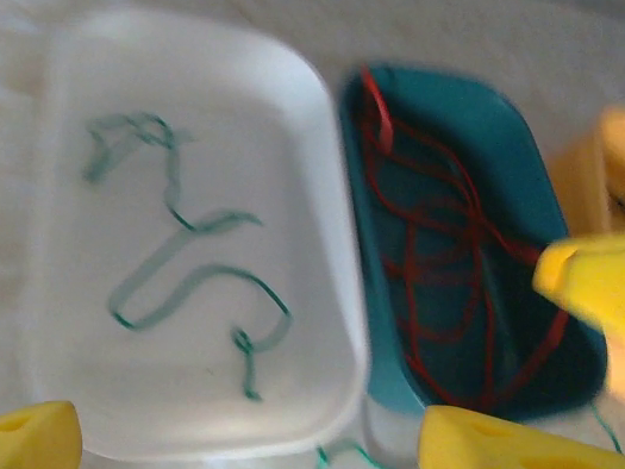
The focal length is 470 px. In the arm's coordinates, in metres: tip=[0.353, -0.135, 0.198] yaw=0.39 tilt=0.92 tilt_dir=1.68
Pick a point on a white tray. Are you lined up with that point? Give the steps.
White tray: at (156, 395)
Going straight down, the gripper lands at: (152, 444)
Offset right in the image: about 0.011 m
Offset up in the image: about 0.027 m
Image right, in the arm's axes = (cos(yaw), sin(yaw)) = (cos(0.39), sin(0.39)) = (0.925, 0.380)
Image up, in the arm's axes = (-sin(yaw), cos(yaw)) = (-0.380, 0.925)
Move = offset right * image right + offset up * image up = 0.011 * (0.925, 0.380) + 0.027 * (-0.380, 0.925) = (0.000, 0.029) m
Goal = tip + move = (0.353, -0.135) + (0.000, 0.029) = (0.353, -0.106) m
Distance to move = sqrt(0.000^2 + 0.029^2) = 0.029 m
Lined up (within 0.02 m)? 0.029 >= 0.02, so no
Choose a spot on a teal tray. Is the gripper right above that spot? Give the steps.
Teal tray: at (458, 110)
Going straight down, the gripper lands at: (152, 444)
Offset right in the image: about 0.213 m
Offset up in the image: about 0.241 m
Image right, in the arm's axes = (cos(yaw), sin(yaw)) = (cos(0.39), sin(0.39)) = (0.925, 0.380)
Image up, in the arm's axes = (-sin(yaw), cos(yaw)) = (-0.380, 0.925)
Move = offset right * image right + offset up * image up = 0.213 * (0.925, 0.380) + 0.241 * (-0.380, 0.925) = (0.105, 0.304) m
Goal = tip + move = (0.353, -0.135) + (0.105, 0.304) = (0.458, 0.169) m
Distance to move = sqrt(0.105^2 + 0.304^2) = 0.322 m
Lined up (within 0.02 m)? 0.322 >= 0.02, so no
